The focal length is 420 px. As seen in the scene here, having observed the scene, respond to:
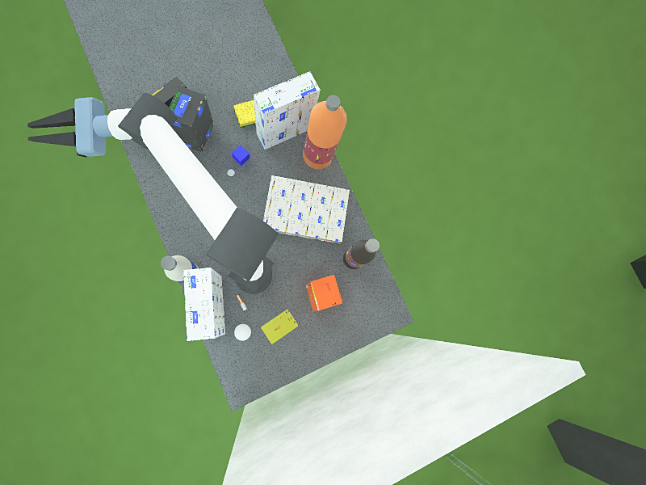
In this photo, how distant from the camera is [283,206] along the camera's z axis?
1.15 m

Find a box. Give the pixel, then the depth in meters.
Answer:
(203, 304), 0.907 meters

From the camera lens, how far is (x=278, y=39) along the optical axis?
1.27 m

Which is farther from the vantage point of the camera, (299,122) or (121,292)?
(121,292)

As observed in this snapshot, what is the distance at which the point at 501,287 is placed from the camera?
2069 mm

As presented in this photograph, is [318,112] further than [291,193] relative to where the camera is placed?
No

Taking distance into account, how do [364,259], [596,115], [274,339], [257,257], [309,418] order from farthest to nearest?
1. [596,115]
2. [274,339]
3. [364,259]
4. [309,418]
5. [257,257]

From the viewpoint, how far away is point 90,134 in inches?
33.19

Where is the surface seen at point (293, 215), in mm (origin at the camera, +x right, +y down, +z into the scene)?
(-81, -74, 1150)

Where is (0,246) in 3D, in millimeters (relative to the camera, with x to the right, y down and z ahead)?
(-1404, 19, 1819)

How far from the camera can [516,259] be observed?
2.10 m

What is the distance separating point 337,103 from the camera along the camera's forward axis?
0.92 metres

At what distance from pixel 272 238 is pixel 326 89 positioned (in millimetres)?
1701

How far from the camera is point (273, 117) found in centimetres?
103.3

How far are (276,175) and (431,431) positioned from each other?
0.81 metres

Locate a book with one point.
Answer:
(306, 209)

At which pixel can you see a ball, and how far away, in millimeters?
(242,332), 1066 millimeters

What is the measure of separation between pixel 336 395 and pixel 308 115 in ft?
2.37

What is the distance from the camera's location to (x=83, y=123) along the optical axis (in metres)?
0.84

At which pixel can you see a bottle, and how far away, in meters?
[361, 253], 1.008 meters

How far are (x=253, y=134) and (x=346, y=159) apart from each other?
939 mm
